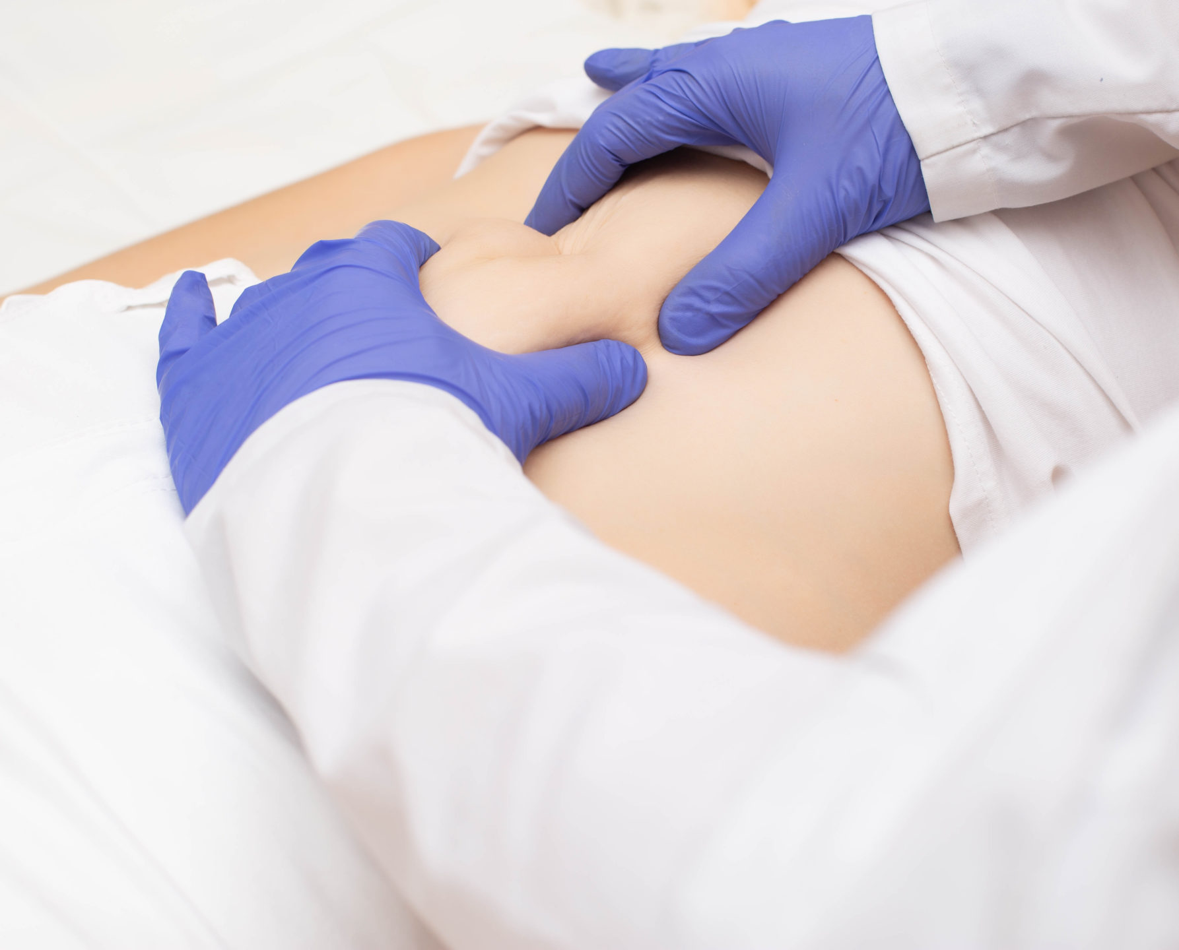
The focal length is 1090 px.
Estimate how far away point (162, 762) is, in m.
0.319
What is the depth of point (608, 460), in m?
0.390
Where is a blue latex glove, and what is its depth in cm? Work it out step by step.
Pixel: (358, 342)
Opposite edges: (160, 353), (644, 363)
Size in the image = √((644 - 160)² + (363 - 353)²) = 484 px
Real size ≈ 16.5 cm
Distance from the camera = focal length · real size / size in the image = 1090 · 16.5 / 484 = 37.2 cm
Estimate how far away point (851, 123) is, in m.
0.416
